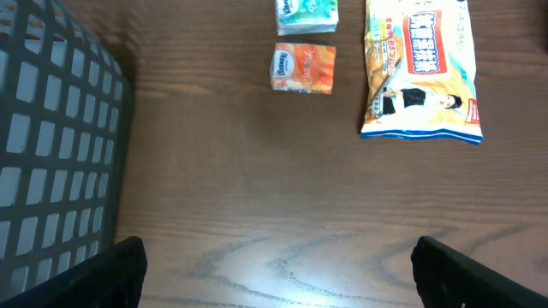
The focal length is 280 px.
distance from camera to the spot at (44, 154) in m? Answer in a sentence.
Answer:
The camera is separated from the spot at (44, 154) by 0.207 metres.
Work out how far the spot at (260, 35) is from the spot at (145, 63). Give it in m. Answer in a sentence.
Answer:
Taking depth into account, the spot at (260, 35) and the spot at (145, 63) are 0.156 metres apart.
Length of the straight line joining the spot at (172, 53) and the spot at (479, 26) in m? Answer in a sentence.
Answer:
Between the spot at (172, 53) and the spot at (479, 26), the distance is 0.394 metres.
What's the distance to the spot at (145, 63) from the camera position in m? Answer in a sentence.
Answer:
The scene depth at the spot at (145, 63) is 0.363 metres.
Give the depth of the spot at (260, 35) relative to the camera. Give it in m. Answer in a sentence.
Answer:
The spot at (260, 35) is at a depth of 0.360 metres.
